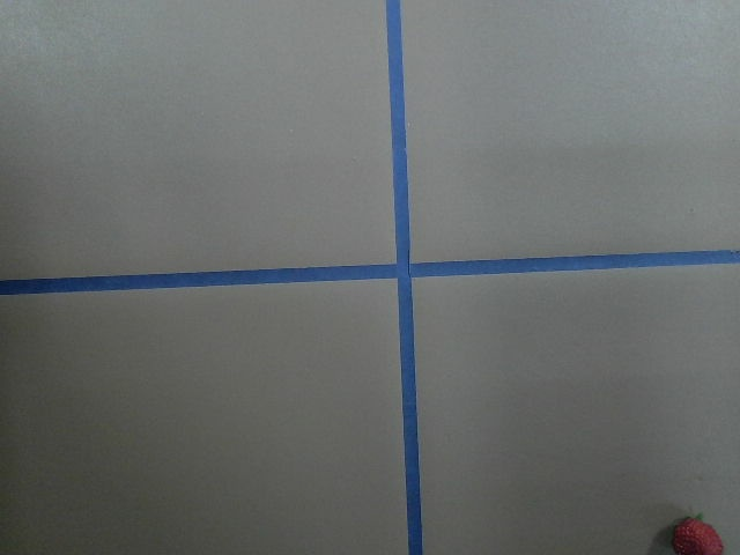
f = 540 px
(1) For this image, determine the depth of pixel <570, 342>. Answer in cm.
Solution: 38.3
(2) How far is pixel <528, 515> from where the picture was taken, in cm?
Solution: 38.5
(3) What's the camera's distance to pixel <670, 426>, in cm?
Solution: 38.5
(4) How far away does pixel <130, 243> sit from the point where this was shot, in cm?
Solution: 37.6
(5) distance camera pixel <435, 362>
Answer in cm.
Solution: 38.2
